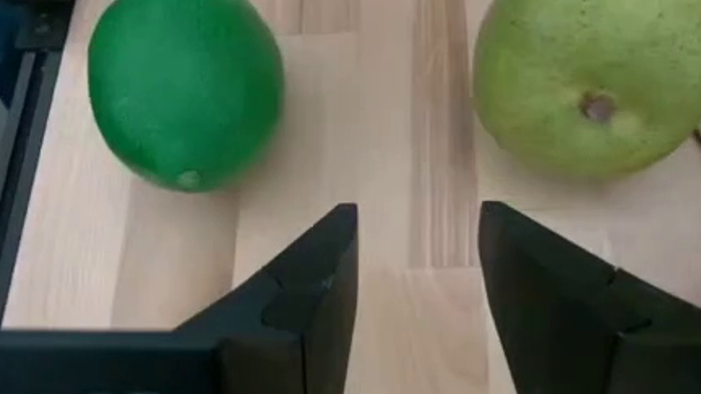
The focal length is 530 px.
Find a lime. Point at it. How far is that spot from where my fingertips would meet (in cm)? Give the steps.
Where the fingertips would meet: at (418, 222), depth: about 10.9 cm
Lime: at (187, 81), depth: about 16.2 cm
Forward = object depth - fingertip depth = 16.2 - 10.9 = 5.3 cm
Right of the fingertips: about -6.6 cm
Down from the fingertips: about -3.4 cm
Distance = sqrt(forward^2 + right^2 + down^2) = sqrt(5.3^2 + (-6.6)^2 + (-3.4)^2) = 9.1 cm
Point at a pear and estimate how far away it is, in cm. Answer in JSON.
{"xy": [601, 49], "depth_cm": 14.4}
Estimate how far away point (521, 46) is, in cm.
15.6
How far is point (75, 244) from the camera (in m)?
0.21
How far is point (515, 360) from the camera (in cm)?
8.6
